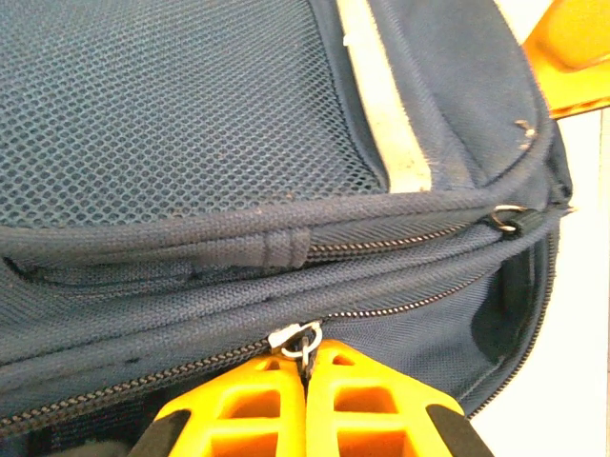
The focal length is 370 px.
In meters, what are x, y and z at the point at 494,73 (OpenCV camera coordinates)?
(0.063, -0.050, 0.121)

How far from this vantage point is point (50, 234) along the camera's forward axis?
6.3 cm

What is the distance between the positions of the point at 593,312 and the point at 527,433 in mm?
91

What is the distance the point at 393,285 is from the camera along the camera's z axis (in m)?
0.09

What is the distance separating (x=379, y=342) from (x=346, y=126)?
0.204ft

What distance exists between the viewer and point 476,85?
0.12 m

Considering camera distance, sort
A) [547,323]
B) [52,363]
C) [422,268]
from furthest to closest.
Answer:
1. [547,323]
2. [422,268]
3. [52,363]

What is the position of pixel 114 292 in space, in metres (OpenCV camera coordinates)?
(-0.036, 0.013, 0.072)

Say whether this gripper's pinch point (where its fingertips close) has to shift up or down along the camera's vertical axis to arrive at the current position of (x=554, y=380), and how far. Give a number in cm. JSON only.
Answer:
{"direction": "down", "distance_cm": 4.8}

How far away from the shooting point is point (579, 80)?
6.19 inches

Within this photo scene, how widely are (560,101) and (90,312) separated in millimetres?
191

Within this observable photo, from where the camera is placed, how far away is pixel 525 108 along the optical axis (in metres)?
0.11

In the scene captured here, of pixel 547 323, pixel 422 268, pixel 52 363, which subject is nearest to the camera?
pixel 52 363

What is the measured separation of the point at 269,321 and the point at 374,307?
0.094 feet

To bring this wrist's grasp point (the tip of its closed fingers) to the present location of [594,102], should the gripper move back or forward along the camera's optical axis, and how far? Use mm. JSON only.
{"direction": "forward", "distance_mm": 66}

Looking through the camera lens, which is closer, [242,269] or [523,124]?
[242,269]

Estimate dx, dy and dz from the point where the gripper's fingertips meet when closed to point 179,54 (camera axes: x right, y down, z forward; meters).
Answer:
(-0.034, -0.081, 0.006)

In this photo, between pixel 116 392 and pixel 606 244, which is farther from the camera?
pixel 606 244

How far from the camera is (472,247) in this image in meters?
0.10

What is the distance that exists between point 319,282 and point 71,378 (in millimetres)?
52

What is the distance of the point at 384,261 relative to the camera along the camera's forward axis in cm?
8.6

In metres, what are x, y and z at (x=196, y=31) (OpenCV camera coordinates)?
(-0.030, -0.056, 0.106)

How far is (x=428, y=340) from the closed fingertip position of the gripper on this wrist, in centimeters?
4.8

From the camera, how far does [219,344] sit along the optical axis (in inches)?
2.99

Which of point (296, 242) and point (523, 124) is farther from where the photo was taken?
point (523, 124)

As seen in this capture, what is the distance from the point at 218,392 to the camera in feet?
0.23
